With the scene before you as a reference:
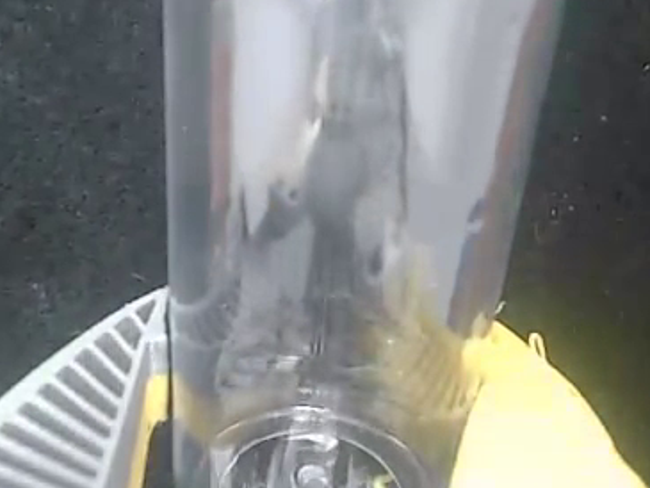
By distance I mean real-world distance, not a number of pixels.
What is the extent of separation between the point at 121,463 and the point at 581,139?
0.115 metres

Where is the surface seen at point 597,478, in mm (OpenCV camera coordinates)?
(30, 26, 94)

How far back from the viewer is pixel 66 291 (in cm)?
16.1

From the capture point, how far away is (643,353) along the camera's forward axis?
0.588ft

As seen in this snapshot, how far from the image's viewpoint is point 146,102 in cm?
15.7

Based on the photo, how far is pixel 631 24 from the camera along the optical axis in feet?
0.544

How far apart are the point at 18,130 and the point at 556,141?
0.354ft

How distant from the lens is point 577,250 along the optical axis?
173mm

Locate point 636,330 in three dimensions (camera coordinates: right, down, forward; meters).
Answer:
(0.066, 0.018, 0.178)

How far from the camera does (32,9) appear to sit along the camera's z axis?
0.494 ft

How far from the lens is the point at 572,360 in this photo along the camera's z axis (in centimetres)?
17.8

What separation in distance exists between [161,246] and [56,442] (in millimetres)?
69

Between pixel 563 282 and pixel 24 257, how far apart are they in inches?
4.37

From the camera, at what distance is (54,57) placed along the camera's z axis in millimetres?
153

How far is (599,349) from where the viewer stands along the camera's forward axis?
0.178 meters

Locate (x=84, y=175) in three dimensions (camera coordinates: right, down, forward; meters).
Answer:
(-0.048, -0.014, 0.157)

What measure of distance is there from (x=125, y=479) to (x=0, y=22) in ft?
0.314
